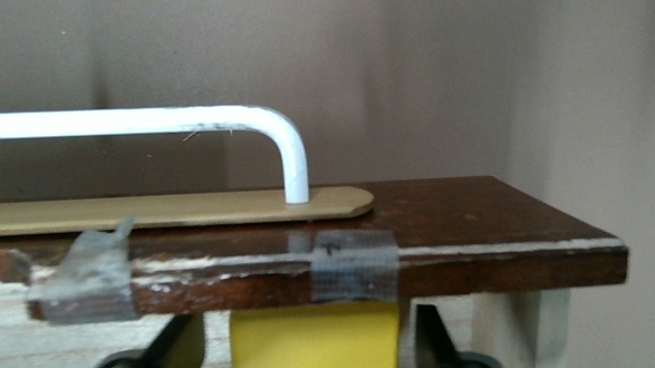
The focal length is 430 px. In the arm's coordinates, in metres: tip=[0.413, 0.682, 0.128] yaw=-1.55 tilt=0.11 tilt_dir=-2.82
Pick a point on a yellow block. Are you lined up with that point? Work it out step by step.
Yellow block: at (312, 366)
Spot straight below the gripper: (313, 321)
Offset right in the picture ≈ 0.001 m
Offset up in the picture ≈ 0.005 m, ignoring height (the point only appears below the landing spot because of the viewpoint)
Picture right, in the arm's axes = (cos(yaw), sin(yaw)) = (cos(-1.55), sin(-1.55)) = (0.021, -1.000)
Picture up, in the arm's axes = (-sin(yaw), cos(yaw)) = (1.000, 0.021)
Move = offset right × picture right + offset up × picture up = 0.001 × (0.021, -1.000) + 0.005 × (1.000, 0.021) = (0.005, -0.001) m
Goal = tip + move = (0.413, 0.682) + (0.005, -0.001) = (0.418, 0.681) m
Length of the move = √(0.005² + (-0.001)²) = 0.005 m
Lined up (within 0.02 m)? 0.005 < 0.02, so yes
